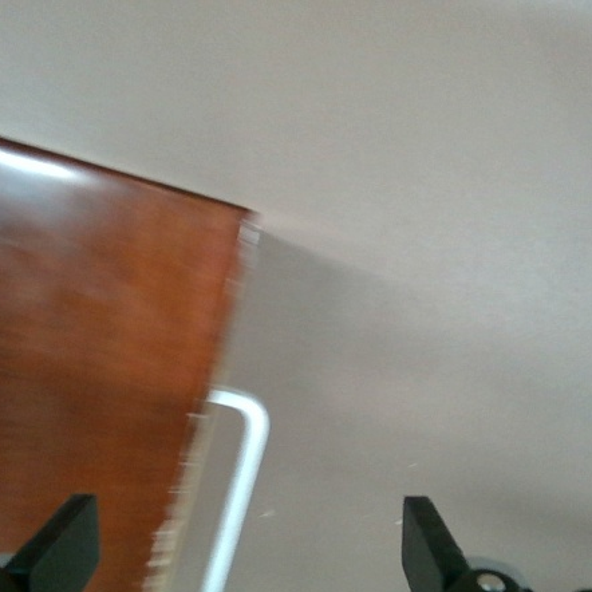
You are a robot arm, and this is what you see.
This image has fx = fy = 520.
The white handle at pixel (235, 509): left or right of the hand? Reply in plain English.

With the gripper as reference, the white handle at pixel (235, 509) sits to the left.

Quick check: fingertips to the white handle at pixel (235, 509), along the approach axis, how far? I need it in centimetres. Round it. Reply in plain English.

The forward offset of the white handle at pixel (235, 509) from the gripper's fingertips along the tool axis is 28 cm.

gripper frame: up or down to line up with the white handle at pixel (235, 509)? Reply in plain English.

For pointing at the white handle at pixel (235, 509), the required vertical shift in the tool frame is down.

